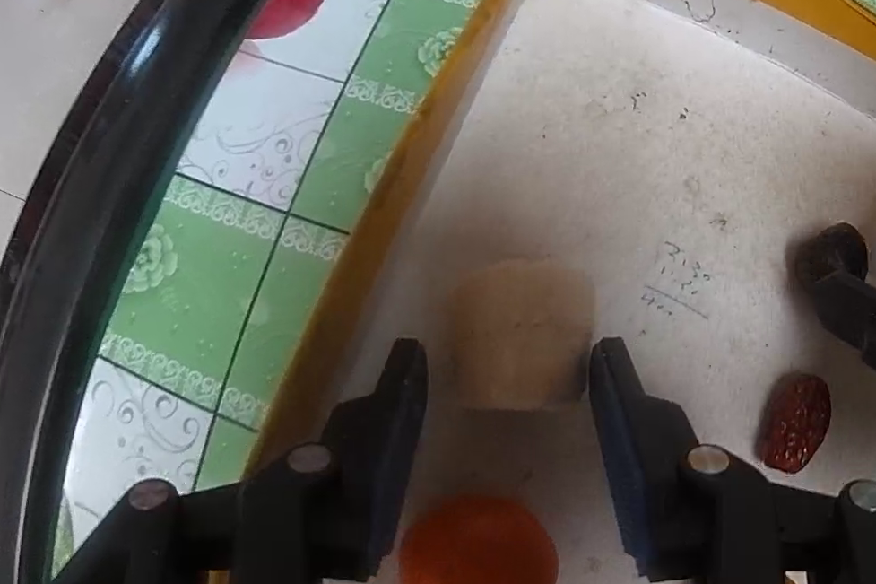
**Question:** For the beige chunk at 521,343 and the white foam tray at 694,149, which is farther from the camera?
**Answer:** The white foam tray.

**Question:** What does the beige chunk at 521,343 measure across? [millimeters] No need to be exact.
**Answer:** Approximately 31 mm.

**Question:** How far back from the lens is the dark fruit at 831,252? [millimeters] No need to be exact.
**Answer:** I'd say 149 mm.

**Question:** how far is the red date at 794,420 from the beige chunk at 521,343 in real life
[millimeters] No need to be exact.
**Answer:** Approximately 86 mm.

